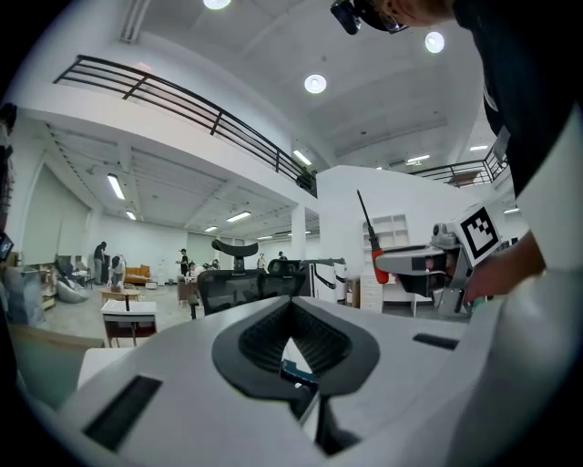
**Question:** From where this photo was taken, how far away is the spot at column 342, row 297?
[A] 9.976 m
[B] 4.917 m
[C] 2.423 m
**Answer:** [C] 2.423 m

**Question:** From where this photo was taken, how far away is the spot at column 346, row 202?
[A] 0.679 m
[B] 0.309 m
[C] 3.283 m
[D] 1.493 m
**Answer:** [C] 3.283 m

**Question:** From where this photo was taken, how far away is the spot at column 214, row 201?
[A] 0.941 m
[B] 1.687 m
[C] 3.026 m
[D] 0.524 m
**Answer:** [C] 3.026 m

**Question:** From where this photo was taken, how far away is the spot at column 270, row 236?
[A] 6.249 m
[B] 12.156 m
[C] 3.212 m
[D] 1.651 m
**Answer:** [A] 6.249 m

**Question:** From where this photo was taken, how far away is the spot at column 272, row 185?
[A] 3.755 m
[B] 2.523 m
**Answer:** [B] 2.523 m

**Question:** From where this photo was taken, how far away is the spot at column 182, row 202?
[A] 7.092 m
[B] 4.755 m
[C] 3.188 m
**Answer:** [C] 3.188 m

